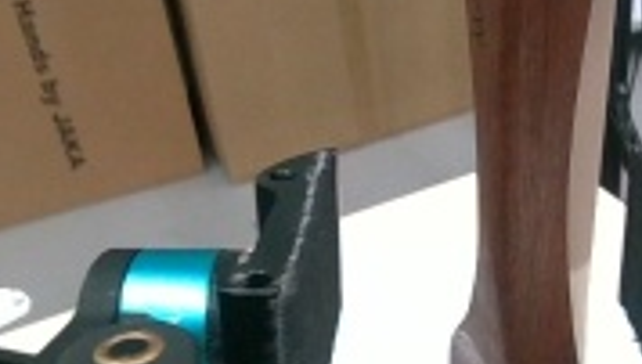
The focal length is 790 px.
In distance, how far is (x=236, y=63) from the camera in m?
1.892

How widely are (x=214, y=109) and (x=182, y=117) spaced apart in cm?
12.9

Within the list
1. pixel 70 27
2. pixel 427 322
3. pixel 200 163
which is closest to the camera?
pixel 427 322

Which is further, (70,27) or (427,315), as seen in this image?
(70,27)

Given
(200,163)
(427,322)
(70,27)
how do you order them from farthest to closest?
(200,163) → (70,27) → (427,322)

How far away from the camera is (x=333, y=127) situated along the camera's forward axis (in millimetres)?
2067

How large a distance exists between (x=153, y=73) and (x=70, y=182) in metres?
0.334

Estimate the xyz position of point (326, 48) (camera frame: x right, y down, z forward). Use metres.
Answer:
(0.018, -0.332, 1.963)

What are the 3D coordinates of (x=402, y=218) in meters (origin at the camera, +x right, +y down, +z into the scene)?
(0.071, 0.031, 0.676)

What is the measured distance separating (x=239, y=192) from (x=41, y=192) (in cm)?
47.0

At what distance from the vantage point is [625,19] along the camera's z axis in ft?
4.599

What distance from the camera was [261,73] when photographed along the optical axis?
192.6 centimetres

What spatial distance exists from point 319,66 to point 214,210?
0.440 meters

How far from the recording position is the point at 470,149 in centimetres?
205.7

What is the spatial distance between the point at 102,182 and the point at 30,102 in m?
0.261

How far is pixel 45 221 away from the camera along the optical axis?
1.995 meters

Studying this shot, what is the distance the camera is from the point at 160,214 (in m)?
1.955

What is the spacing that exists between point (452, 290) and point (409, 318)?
0.043m

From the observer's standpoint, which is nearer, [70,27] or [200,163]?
[70,27]

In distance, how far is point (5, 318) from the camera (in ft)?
1.072

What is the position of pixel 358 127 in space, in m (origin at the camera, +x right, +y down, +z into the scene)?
(0.105, -0.144, 2.100)

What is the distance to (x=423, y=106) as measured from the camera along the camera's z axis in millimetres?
2149
